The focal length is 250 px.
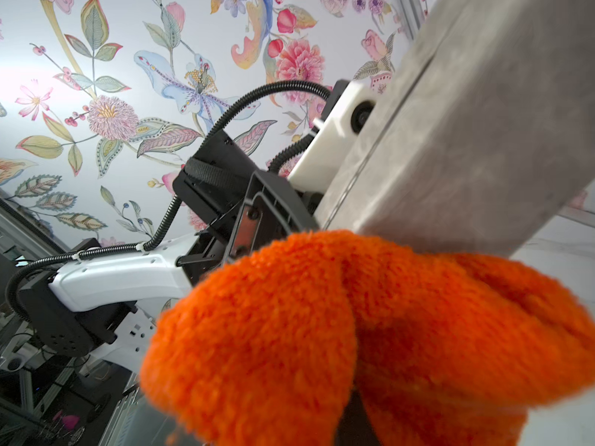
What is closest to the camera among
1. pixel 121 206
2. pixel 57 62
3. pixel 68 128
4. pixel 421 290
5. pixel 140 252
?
pixel 421 290

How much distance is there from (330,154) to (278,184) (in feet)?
0.18

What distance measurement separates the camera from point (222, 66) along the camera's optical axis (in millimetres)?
579

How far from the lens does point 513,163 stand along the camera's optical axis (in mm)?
68

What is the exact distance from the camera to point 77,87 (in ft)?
1.82

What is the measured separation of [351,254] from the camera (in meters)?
0.07

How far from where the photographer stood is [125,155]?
619mm

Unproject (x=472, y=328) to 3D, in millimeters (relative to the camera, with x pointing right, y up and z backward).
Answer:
(43, -24, -60)

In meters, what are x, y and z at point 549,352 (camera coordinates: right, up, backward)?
(0.058, -0.027, -0.055)

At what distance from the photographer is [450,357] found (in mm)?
63

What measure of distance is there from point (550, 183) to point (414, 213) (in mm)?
44

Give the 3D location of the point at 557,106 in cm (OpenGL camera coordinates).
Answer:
(6.8, 2.8, -6.0)

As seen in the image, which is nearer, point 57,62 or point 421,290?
point 421,290

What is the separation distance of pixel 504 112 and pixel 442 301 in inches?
1.89

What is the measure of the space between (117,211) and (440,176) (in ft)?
2.55

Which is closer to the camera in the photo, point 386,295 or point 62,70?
point 386,295

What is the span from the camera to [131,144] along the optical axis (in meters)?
0.61

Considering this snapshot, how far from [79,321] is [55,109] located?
0.50 metres

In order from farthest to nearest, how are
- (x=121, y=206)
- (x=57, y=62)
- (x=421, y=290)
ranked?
(x=121, y=206), (x=57, y=62), (x=421, y=290)

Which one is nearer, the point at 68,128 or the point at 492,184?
the point at 492,184

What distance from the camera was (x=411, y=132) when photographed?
0.07 meters

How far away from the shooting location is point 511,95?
0.190 feet

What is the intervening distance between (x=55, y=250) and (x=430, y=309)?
0.86 m
